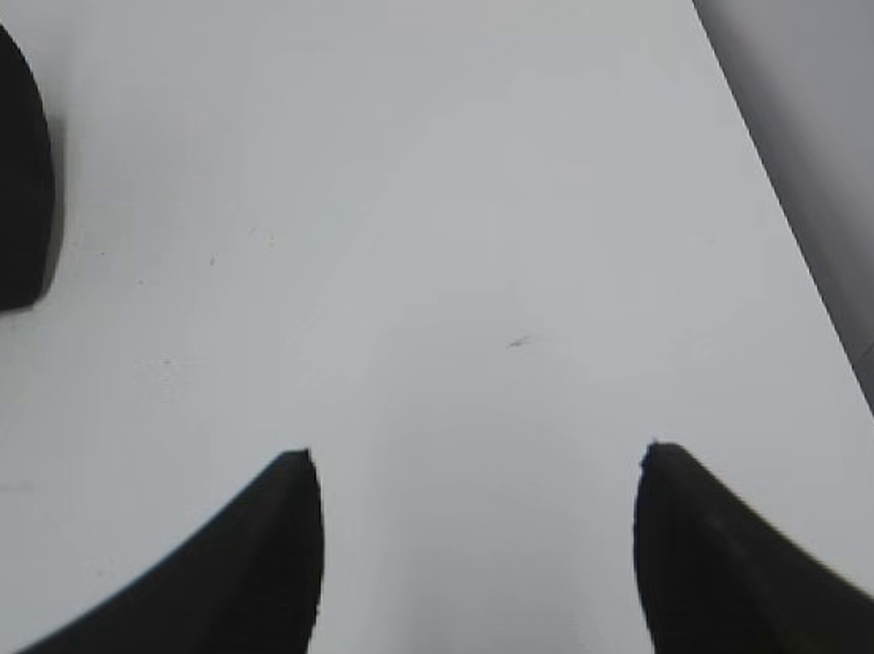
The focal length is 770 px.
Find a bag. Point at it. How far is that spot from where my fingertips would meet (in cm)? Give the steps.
Where the fingertips would meet: pixel (484, 513), depth ≈ 12.1 cm
Bag: pixel (7, 174), depth ≈ 38.1 cm
Forward = object depth - fingertip depth = 38.1 - 12.1 = 26.0 cm
Right of the fingertips ≈ -23.5 cm
Down from the fingertips ≈ -11.1 cm
Straight-line distance = √(forward² + right² + down²) = √(26.0² + (-23.5)² + (-11.1)²) = 36.8 cm
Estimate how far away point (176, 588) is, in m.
0.08
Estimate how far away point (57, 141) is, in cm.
46.3
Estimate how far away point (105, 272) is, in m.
0.41
